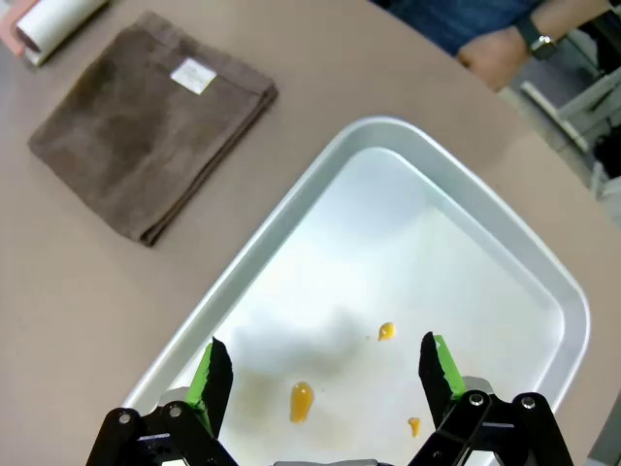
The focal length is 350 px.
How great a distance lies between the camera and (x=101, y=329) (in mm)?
242

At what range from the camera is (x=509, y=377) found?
227mm

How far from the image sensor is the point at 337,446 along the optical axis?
0.223 m

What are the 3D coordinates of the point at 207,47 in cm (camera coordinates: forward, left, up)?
(26.9, 8.4, 17.2)

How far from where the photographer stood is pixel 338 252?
246 mm

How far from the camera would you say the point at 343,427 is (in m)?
0.224

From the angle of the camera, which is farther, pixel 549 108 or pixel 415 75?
pixel 549 108

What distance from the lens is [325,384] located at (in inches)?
9.01

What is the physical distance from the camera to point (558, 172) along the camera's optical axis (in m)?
0.253

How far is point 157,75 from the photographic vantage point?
266 millimetres

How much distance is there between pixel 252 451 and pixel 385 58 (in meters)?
0.329

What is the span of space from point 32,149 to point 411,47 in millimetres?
375

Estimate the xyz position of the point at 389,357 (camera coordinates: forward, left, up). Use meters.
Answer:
(0.232, -0.059, -0.078)

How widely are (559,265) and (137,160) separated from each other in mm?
348

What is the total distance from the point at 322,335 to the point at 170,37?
29.0cm

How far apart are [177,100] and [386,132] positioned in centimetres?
16.7

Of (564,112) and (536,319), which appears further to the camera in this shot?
(564,112)

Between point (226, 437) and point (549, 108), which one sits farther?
point (549, 108)

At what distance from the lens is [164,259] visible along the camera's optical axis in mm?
249

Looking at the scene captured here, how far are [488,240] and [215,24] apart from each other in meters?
0.304

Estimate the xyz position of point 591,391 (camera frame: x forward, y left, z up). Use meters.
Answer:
(0.220, -0.259, -0.132)
